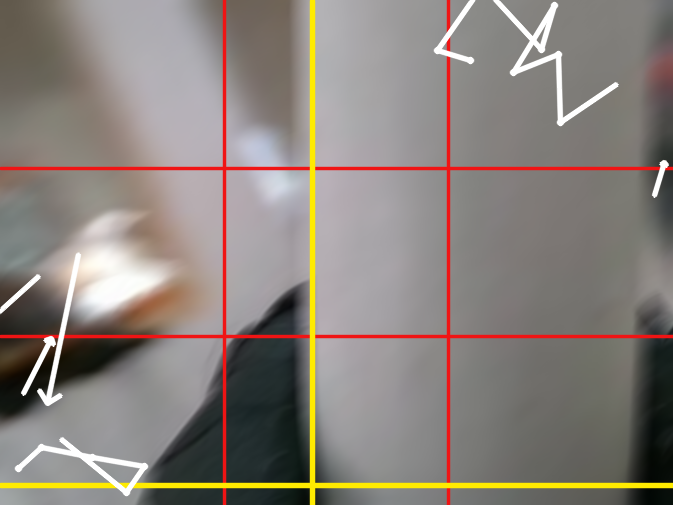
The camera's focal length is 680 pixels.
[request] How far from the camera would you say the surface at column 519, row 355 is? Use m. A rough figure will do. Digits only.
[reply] 0.06
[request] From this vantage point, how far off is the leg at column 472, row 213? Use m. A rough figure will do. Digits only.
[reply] 0.06
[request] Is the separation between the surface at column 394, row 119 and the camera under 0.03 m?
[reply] no
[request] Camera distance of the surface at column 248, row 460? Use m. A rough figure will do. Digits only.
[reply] 0.06
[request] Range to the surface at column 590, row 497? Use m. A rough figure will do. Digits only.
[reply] 0.06
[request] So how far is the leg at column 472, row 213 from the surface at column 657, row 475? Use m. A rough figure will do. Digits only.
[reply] 0.03
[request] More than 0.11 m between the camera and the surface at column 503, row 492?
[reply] no
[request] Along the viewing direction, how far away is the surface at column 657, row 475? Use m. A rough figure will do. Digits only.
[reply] 0.06
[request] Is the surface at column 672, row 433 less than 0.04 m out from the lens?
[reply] no
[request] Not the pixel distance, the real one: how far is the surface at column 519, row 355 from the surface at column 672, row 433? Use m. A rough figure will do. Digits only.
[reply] 0.02
